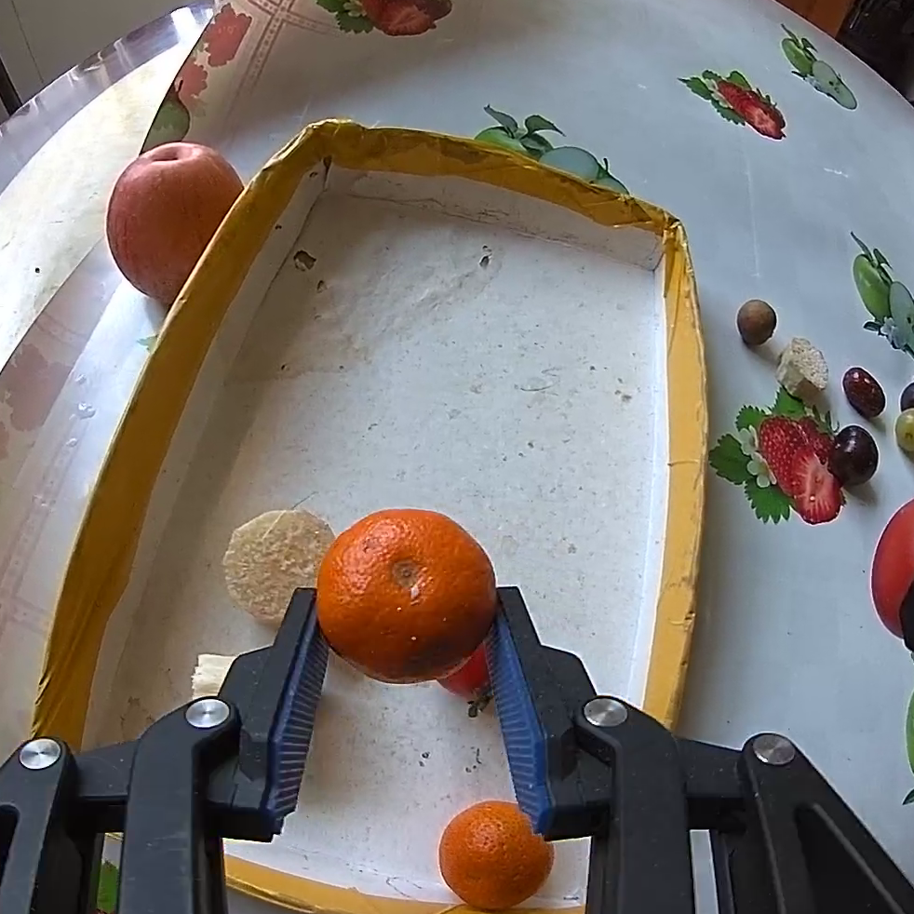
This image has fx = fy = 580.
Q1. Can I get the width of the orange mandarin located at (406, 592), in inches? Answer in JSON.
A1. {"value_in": 1.3}

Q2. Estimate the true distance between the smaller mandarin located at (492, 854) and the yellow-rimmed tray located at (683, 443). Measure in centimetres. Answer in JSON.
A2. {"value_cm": 15.6}

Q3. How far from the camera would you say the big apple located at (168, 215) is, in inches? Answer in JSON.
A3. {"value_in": 8.1}

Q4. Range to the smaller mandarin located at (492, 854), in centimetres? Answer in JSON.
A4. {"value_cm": 13.3}

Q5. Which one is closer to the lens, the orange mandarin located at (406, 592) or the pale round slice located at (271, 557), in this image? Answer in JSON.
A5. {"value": "orange mandarin"}

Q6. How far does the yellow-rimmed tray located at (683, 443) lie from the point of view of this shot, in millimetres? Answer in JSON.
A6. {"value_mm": 198}

